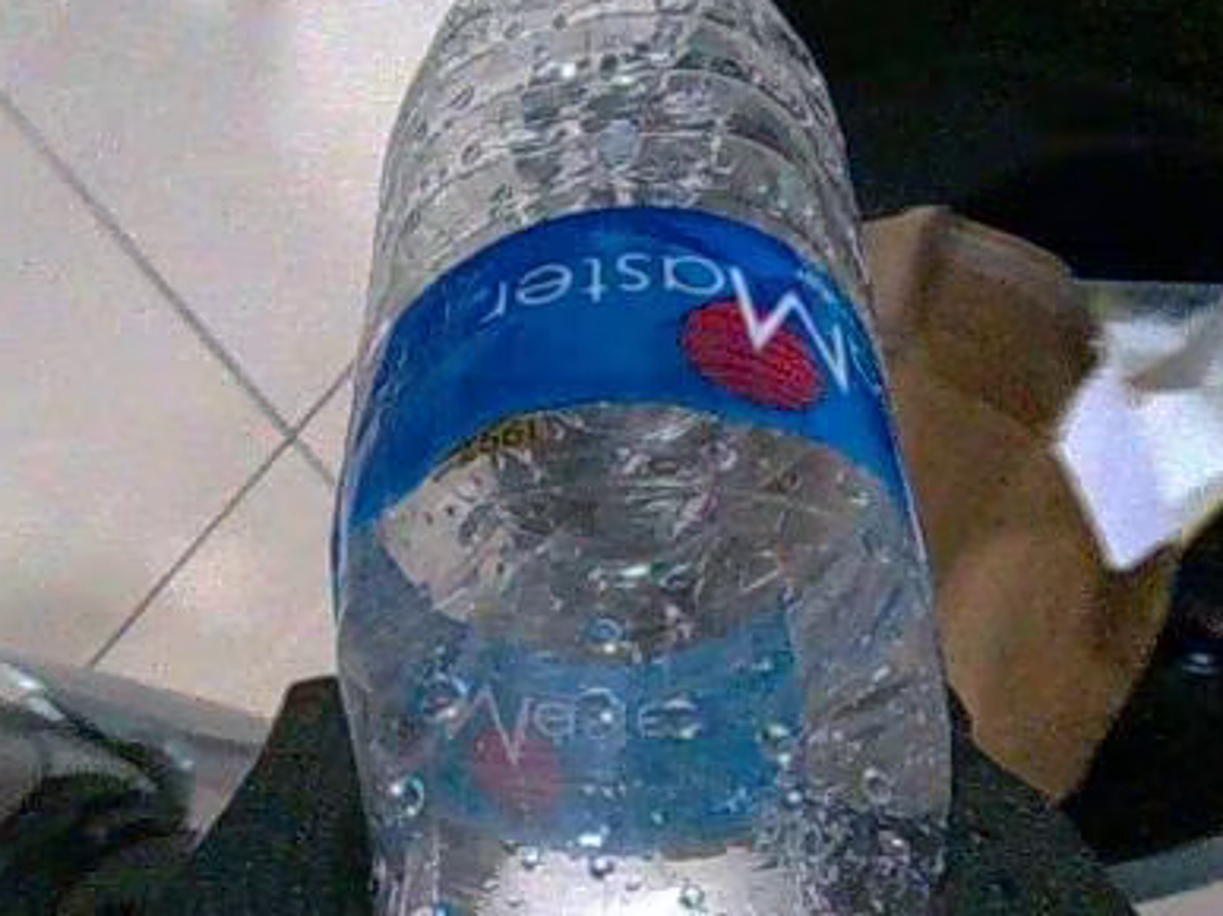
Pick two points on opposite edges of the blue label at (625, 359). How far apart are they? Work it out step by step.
Real size ≈ 3.7 cm
Edge pixels: (374, 376), (873, 344)
Size in the image = √((873 - 374)² + (376 - 344)²) = 500 px
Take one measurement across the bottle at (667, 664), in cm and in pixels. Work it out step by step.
Real size ≈ 3.8 cm
Edge pixels: (343, 685), (936, 648)
Size in the image = √((936 - 343)² + (685 - 648)²) = 594 px
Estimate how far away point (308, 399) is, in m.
0.668
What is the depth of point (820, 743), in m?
0.074
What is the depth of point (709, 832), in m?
0.071
